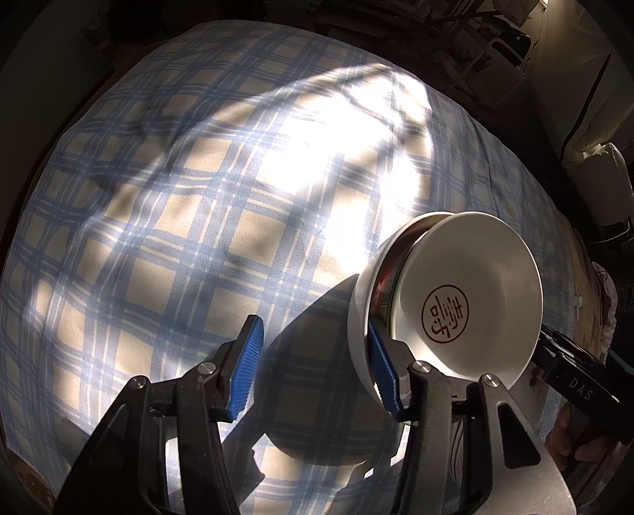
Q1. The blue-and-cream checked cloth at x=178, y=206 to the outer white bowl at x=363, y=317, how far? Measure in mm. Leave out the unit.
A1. 133

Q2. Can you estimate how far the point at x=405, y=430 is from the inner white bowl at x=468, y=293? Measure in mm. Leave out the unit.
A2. 121

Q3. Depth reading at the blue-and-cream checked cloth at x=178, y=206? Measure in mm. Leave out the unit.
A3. 143

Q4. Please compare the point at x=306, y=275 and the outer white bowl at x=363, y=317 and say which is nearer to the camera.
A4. outer white bowl at x=363, y=317

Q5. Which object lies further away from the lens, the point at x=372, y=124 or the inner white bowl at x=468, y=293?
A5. point at x=372, y=124

